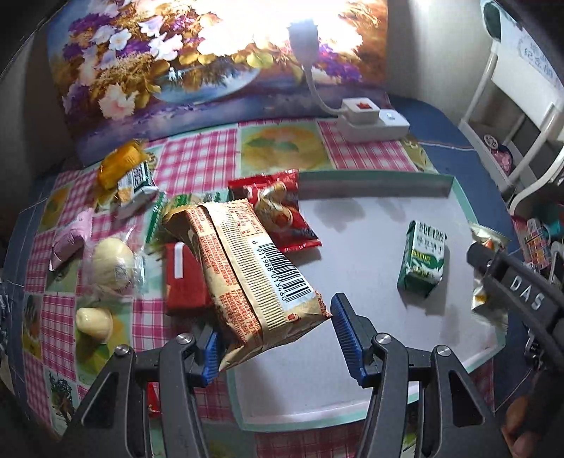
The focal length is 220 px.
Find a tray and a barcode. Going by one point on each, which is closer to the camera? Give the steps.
Tray: at (298, 385), depth ≈ 15.5 cm
Barcode: at (294, 286), depth ≈ 10.1 cm
Compare the depths: 10.1 < 15.5
Closer: barcode
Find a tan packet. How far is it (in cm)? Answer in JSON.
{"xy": [261, 296], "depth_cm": 9.1}
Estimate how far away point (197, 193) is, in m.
0.244
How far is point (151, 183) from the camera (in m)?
0.231
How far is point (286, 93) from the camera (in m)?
0.270
